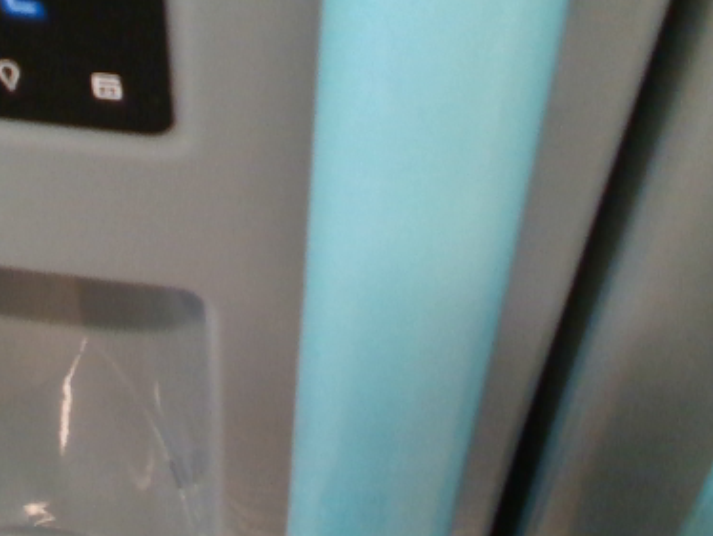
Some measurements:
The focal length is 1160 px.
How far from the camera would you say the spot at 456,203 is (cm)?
12.0 cm
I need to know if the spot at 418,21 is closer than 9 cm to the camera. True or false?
false
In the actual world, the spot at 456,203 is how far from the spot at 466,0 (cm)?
2.1 cm
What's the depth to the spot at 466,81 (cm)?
11.3 cm
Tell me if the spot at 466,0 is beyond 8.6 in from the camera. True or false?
false
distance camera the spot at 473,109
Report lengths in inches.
4.5 in
